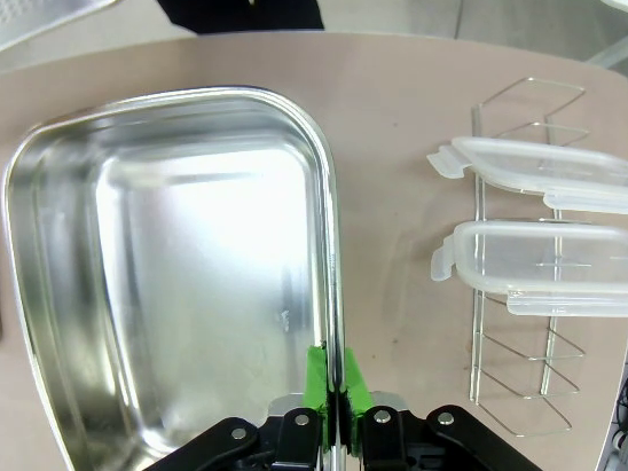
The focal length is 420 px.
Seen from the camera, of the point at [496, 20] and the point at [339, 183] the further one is the point at [496, 20].
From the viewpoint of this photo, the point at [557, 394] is 39 centimeters away.
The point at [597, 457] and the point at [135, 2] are 181 centimeters apart.
